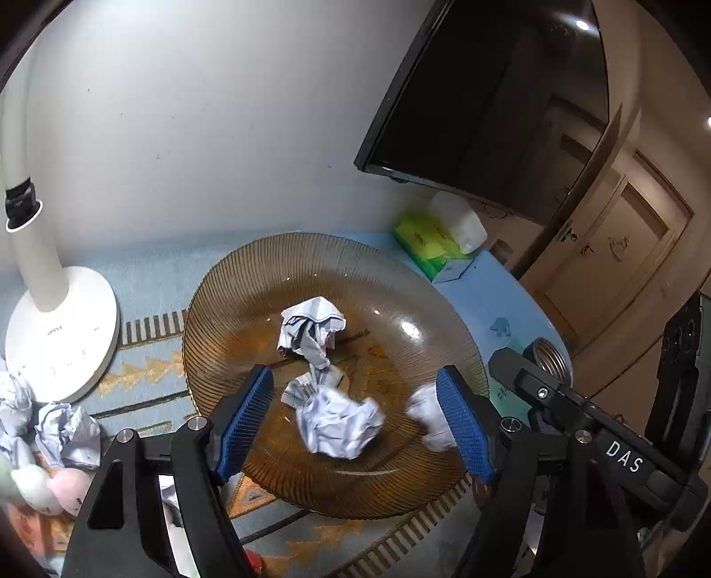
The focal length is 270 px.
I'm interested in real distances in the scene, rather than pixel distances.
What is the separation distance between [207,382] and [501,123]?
17.08 inches

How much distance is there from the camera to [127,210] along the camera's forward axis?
0.695 feet

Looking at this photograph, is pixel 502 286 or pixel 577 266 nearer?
pixel 502 286

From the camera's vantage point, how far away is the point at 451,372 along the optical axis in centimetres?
10.4

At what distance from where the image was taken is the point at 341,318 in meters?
0.239

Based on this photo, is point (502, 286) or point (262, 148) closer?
point (262, 148)

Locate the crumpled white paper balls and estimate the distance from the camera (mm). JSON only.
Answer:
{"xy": [340, 420], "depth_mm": 191}

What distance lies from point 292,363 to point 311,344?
0.038 meters

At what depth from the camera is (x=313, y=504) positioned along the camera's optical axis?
0.124m

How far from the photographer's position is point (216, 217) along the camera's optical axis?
11.74 inches

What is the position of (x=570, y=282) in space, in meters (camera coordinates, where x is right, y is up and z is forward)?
(2.334, 0.155, 2.230)

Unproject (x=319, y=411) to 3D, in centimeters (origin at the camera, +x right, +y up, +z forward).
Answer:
(-2.6, -8.8, 19.7)

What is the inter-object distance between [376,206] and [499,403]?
36.7 centimetres

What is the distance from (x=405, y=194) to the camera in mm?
467

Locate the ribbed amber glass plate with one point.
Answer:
(249,285)

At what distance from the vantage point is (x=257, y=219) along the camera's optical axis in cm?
34.1

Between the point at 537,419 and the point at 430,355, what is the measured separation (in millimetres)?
207

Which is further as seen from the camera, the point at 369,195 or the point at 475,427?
the point at 369,195

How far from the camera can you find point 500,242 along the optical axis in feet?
2.649
